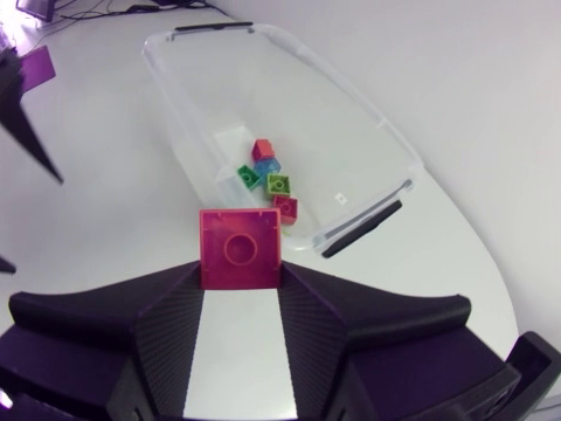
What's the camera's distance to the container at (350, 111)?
0.275 m
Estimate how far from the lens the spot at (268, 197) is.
0.356 m
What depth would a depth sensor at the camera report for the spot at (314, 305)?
0.061 m
